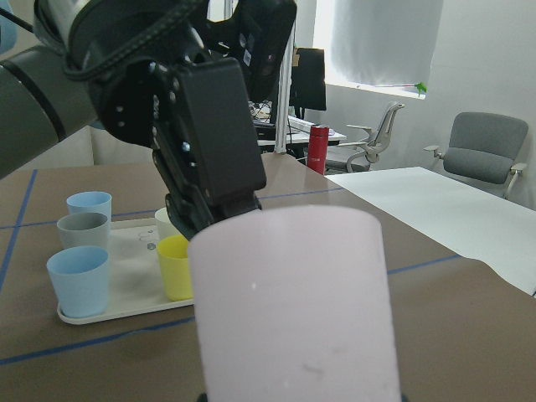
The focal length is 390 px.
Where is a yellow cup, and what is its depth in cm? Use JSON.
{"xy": [172, 249], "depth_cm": 59.1}
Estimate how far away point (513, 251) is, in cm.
101.9
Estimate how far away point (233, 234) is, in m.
0.121
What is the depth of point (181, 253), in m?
0.600
